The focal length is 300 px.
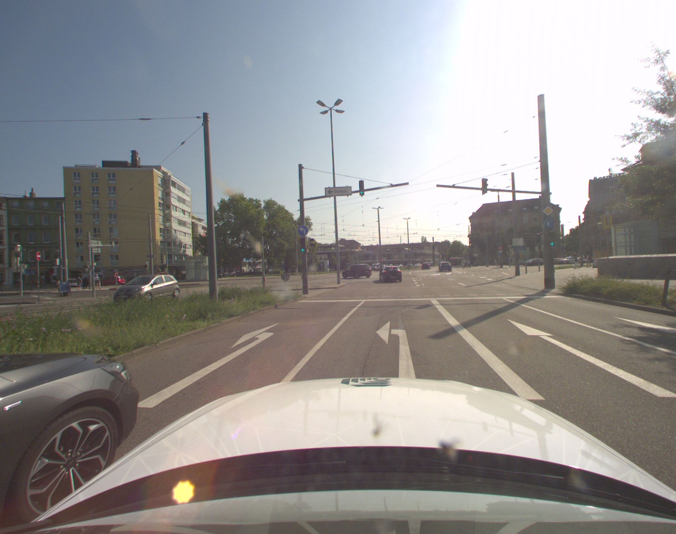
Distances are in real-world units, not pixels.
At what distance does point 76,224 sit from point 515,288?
7705 cm

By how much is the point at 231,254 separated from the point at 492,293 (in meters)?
61.8

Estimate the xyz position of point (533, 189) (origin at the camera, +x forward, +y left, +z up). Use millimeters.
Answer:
(16332, -11165, 4346)

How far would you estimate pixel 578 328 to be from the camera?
6.49m

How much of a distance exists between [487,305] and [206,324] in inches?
357

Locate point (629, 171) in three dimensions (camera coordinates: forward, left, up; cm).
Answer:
(903, -948, 307)

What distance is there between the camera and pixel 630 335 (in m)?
5.73

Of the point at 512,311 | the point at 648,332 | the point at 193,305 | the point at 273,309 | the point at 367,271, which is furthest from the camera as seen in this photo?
the point at 367,271

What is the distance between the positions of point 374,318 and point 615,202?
368 inches

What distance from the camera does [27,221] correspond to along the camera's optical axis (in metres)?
62.2

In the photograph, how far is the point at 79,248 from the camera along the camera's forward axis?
2477 inches

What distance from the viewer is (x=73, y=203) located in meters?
62.9

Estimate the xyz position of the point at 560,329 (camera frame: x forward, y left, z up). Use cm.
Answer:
(646, -502, -140)

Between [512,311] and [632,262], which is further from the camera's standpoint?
[632,262]

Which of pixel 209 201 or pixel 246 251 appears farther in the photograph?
pixel 246 251

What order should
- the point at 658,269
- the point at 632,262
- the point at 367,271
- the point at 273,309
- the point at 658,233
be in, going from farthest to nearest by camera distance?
1. the point at 367,271
2. the point at 658,233
3. the point at 632,262
4. the point at 658,269
5. the point at 273,309

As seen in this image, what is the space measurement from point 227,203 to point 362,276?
47.2m

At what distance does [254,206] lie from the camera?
267 ft

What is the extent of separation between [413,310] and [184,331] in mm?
6674

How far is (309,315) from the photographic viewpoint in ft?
31.2

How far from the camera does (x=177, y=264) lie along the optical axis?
71446 millimetres

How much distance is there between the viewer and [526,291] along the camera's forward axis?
15480 mm

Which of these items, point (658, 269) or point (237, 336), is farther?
point (658, 269)
